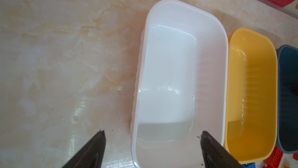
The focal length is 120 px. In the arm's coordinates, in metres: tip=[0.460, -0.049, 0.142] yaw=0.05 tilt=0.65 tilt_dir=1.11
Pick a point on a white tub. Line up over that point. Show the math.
White tub: pixel (169, 74)
Going straight down, the gripper lands at: (134, 115)
Gap right in the image ≈ 0.085 m
Gap up in the image ≈ 0.052 m
Image right, in the arm's axes = (cos(yaw), sin(yaw)) = (cos(0.05), sin(0.05)) = (0.999, 0.050)
Image up, in the arm's axes = (-sin(yaw), cos(yaw)) = (-0.050, 0.999)
Move = gap right * image right + gap up * image up = 0.085 * (0.999, 0.050) + 0.052 * (-0.050, 0.999) = (0.082, 0.056) m
Target = tip + move = (0.460, -0.049) + (0.082, 0.056) = (0.542, 0.007) m
Length of the move = sqrt(0.082^2 + 0.056^2) = 0.099 m
Lined up before the move (within 0.02 m)? 0.099 >= 0.02, so no
